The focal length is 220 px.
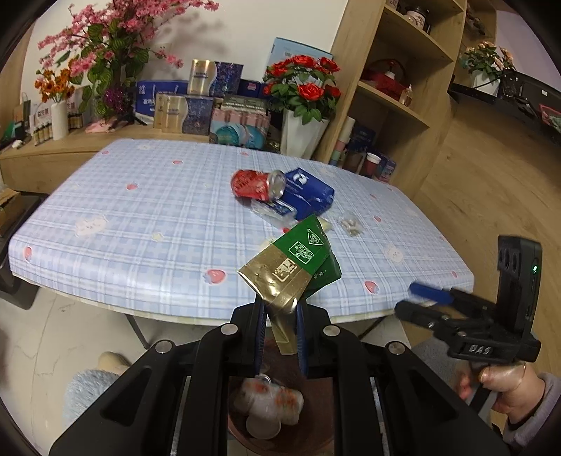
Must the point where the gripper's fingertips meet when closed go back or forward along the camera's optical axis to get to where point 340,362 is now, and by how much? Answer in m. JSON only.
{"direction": "back", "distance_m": 0.072}

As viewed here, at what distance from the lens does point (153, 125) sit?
2.583ft

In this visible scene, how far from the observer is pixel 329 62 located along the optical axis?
547mm

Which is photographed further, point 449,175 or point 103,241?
point 449,175

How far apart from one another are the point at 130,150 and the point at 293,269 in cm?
64.9

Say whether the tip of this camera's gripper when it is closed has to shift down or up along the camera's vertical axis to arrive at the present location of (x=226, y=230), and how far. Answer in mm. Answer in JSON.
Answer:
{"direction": "up", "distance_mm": 40}

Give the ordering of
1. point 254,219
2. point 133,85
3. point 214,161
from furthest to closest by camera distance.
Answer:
point 133,85 → point 214,161 → point 254,219

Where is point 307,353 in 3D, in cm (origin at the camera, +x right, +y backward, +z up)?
(1.0, -6.8, -4.3)

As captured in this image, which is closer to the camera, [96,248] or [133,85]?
[96,248]

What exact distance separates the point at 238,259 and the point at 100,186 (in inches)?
14.20

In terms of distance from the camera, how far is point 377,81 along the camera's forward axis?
0.736 metres

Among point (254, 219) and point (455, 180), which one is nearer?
point (254, 219)

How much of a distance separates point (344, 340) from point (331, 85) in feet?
2.974

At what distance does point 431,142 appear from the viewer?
730 millimetres

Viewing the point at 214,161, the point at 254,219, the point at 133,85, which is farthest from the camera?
the point at 133,85

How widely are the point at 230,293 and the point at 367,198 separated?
1.794 feet

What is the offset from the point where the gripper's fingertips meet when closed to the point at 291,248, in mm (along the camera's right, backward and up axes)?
(8, -2, 26)

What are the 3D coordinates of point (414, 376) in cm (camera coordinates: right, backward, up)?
(4.4, -4.8, -4.6)

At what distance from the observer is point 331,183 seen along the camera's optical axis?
25.32 inches

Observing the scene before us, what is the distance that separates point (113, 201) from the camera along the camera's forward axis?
323 mm

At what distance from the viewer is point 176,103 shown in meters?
0.684

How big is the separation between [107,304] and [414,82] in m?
1.349

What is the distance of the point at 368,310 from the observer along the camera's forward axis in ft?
1.036

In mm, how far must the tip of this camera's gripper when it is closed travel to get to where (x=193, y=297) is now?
168

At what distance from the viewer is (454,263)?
0.509 meters

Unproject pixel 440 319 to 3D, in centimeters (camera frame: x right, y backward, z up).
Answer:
(13.6, -13.3, -7.3)

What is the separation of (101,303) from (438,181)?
46.37 inches
